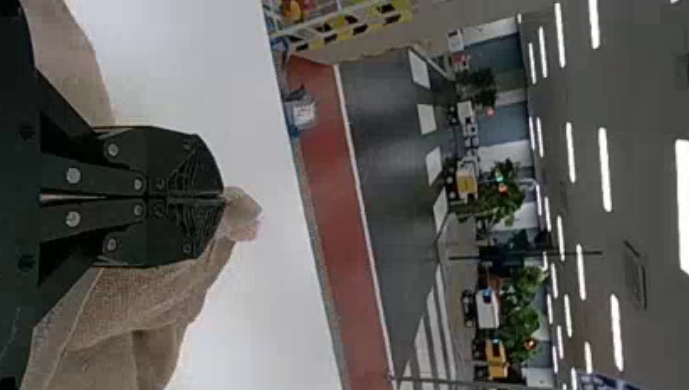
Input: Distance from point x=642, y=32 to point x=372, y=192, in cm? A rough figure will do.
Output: approx. 332 cm
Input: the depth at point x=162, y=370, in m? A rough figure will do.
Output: approx. 0.32 m
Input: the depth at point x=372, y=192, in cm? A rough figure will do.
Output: approx. 365 cm
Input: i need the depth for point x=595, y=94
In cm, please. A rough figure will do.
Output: approx. 560 cm
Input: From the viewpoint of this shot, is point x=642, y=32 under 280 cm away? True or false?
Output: false
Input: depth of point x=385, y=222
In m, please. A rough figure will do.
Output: approx. 3.92 m
